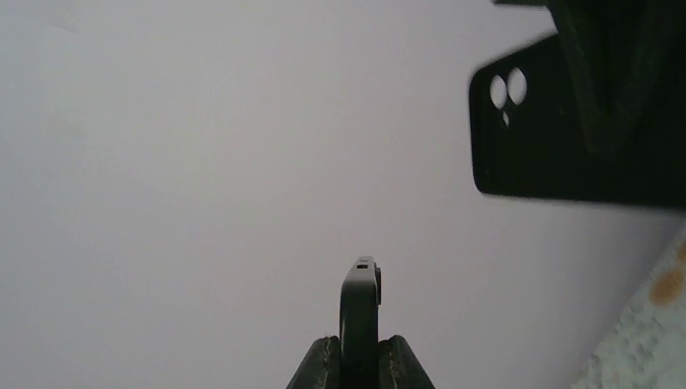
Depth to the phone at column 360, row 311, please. Close to 88 mm.
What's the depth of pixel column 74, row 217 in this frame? Estimated at 533 mm.
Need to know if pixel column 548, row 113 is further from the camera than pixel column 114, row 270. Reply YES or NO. NO
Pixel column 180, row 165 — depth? 494 mm or so.
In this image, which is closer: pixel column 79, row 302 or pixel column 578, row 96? Pixel column 578, row 96 is nearer the lens.
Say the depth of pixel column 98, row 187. Pixel column 98, row 187 sits about 520 mm away.
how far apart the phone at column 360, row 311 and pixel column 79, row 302 Close to 590 mm.
